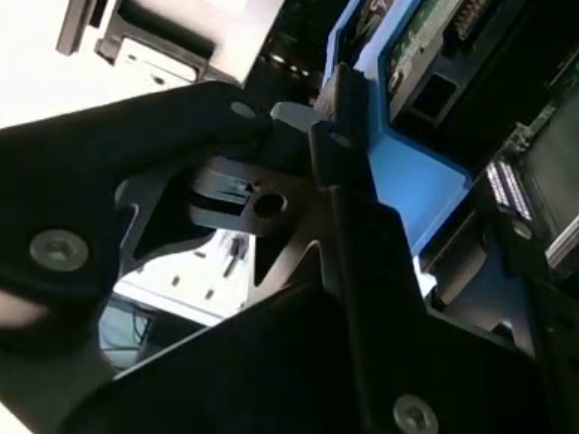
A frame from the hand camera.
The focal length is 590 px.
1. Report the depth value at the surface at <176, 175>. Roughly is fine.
4 in
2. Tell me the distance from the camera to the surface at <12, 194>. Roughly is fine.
3 in
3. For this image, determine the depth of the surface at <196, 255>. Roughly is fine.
25 in
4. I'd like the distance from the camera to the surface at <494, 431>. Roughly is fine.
3 in
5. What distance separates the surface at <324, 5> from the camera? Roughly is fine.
18 in
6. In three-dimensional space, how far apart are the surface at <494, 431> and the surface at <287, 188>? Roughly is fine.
2 in
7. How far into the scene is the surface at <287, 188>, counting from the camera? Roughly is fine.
4 in
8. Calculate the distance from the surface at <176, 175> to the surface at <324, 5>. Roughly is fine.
15 in
